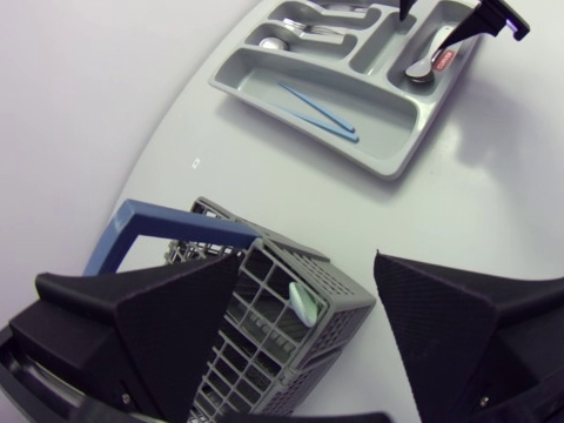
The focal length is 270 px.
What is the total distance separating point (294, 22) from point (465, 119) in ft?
1.156

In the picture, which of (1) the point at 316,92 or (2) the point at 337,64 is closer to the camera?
(2) the point at 337,64

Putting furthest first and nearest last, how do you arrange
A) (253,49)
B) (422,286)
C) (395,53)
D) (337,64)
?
1. (253,49)
2. (337,64)
3. (395,53)
4. (422,286)

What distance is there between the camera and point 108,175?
591mm

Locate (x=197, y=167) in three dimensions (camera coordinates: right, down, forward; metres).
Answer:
(-0.147, -0.074, 0.442)

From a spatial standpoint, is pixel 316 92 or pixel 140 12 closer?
pixel 316 92

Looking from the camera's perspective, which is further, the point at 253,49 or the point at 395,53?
the point at 253,49

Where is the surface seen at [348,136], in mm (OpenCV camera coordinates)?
(74, -84, 285)

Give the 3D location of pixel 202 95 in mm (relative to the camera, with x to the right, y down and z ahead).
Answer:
(-175, -245, 517)

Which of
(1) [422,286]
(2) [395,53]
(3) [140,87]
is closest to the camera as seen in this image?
(1) [422,286]

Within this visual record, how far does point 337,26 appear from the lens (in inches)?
13.86

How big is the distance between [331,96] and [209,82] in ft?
0.715

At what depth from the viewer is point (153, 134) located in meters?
0.615

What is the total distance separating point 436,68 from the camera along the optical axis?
24.8cm

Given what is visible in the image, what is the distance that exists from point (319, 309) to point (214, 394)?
113mm

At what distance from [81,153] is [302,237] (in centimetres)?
58.7

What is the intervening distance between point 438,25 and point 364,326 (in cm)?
38.5

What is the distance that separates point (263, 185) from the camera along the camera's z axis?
1.131ft

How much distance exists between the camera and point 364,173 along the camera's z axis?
0.272 m

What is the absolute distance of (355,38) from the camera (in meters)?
0.278

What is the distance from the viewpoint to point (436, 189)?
0.224m

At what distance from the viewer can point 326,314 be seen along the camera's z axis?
13.9 cm

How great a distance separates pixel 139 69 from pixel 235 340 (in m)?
0.621
